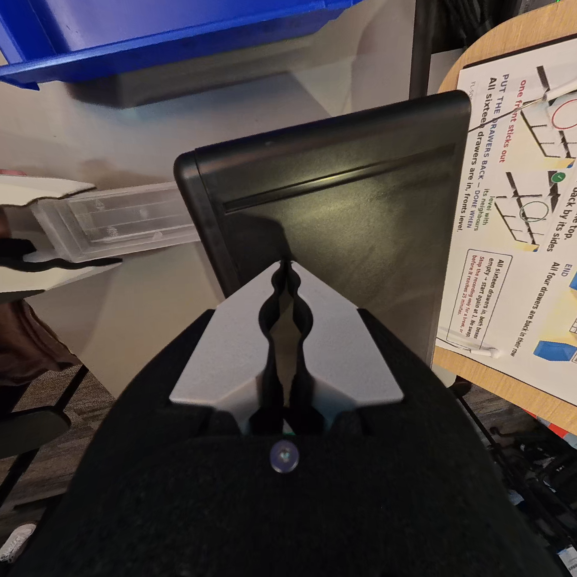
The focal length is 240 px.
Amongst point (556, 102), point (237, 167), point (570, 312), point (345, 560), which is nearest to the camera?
point (345, 560)

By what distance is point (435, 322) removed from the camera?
0.685 ft

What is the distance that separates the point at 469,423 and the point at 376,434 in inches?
0.93

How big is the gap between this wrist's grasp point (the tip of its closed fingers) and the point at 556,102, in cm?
21.1

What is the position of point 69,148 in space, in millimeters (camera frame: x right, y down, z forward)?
(-249, -159, 275)

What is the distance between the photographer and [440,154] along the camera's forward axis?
13.9 centimetres

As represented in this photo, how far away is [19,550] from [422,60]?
3169mm

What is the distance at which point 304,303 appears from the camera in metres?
0.100

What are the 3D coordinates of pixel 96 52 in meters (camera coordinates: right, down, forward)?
(-0.137, -0.168, 0.172)

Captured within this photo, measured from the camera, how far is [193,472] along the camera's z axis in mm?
47

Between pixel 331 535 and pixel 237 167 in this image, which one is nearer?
pixel 331 535

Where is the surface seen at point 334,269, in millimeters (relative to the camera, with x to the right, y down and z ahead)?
(30, -13, 161)

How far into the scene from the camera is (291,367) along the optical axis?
0.662 feet

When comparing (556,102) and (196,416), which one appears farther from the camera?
(556,102)

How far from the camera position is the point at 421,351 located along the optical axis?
0.223 m

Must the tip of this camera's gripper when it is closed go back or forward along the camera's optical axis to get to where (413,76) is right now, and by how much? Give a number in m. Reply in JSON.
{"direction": "forward", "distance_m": 0.141}

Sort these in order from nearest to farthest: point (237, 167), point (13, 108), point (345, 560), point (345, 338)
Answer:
point (345, 560), point (345, 338), point (237, 167), point (13, 108)

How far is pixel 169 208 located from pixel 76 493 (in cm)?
23.6

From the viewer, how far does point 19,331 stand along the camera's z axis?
0.407 meters

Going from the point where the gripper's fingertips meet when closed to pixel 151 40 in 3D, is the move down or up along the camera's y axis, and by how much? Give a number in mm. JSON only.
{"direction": "up", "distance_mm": 163}

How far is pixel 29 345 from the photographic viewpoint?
42.4cm

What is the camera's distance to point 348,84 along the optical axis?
28.8cm

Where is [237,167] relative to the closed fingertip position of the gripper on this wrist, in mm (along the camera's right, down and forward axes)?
(-25, -46, -30)

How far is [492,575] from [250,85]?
0.369 metres

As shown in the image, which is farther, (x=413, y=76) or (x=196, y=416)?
(x=413, y=76)

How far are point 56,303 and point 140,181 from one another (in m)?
0.232

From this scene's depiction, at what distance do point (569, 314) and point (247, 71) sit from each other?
0.391 m
